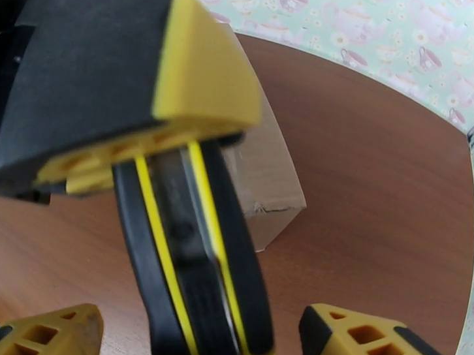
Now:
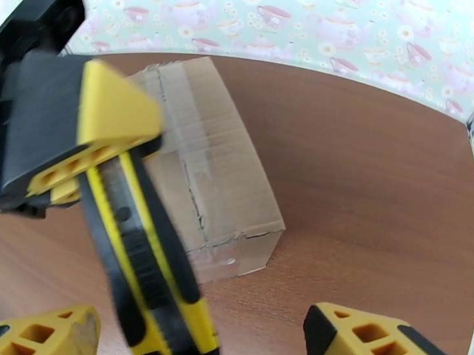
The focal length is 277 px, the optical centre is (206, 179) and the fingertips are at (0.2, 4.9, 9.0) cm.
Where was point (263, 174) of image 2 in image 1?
[284, 146]
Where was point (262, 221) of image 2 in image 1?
[282, 195]
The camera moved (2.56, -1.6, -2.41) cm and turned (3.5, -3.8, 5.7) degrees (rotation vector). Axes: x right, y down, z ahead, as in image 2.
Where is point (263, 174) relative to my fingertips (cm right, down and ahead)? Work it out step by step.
Same point in image 1: (284, 146)
Lens distortion: small
With the camera's turn undone = (284, 146) rotated by (-3.5, 3.8, -5.7) degrees = (301, 154)
Parallax in x = 301 - 263 = 38 px
Pixels from centre = 301 - 206 = 95 px
Depth = (focal length * move right - pixels from centre * move ahead) / parallax = (277 * 2.56 - 95 * (-2.41)) / 38 = (709.12 - (-228.95)) / 38 = 938.07 / 38 = 24.7 cm
Right of the camera = (x - centre x) * depth / focal length = (263 - 206) * 24.7 / 277 = 5.1 cm
Down from the camera = (y - centre y) * depth / focal length = (174 - 179) * 24.7 / 277 = -0.4 cm
From the fingertips = (right, down, depth) - fingertips = (5.1, -0.4, 24.7) - (0.2, 4.9, 9.0) = (4.9, -5.3, 15.7) cm
If I closed now, would that point be between the fingertips? no
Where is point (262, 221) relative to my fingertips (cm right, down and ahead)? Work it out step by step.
Same point in image 1: (282, 195)
Lens distortion: small
With the camera's turn undone = (282, 195) rotated by (-3.5, 3.8, -5.7) degrees = (305, 204)
Parallax in x = 305 - 262 = 43 px
Pixels from centre = 305 - 206 = 99 px
Depth = (focal length * move right - pixels from centre * move ahead) / parallax = (277 * 2.56 - 99 * (-2.41)) / 43 = (709.12 - (-238.59)) / 43 = 947.71 / 43 = 22.0 cm
Right of the camera = (x - centre x) * depth / focal length = (262 - 206) * 22.0 / 277 = 4.4 cm
Down from the camera = (y - centre y) * depth / focal length = (221 - 179) * 22.0 / 277 = 3.3 cm
From the fingertips = (right, down, depth) - fingertips = (4.4, 3.3, 22.0) - (0.2, 4.9, 9.0) = (4.2, -1.6, 13.0) cm
If I closed now, would that point be between the fingertips? no
